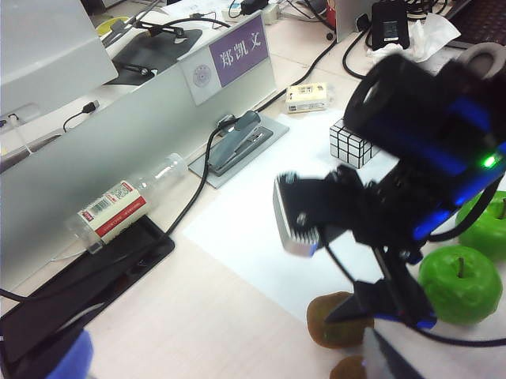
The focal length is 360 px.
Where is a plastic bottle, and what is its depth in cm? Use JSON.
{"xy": [136, 195], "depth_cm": 55.5}
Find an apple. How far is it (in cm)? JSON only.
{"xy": [459, 279], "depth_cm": 36.2}
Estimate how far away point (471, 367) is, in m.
0.366
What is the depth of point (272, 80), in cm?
73.1
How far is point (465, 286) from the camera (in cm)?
35.7
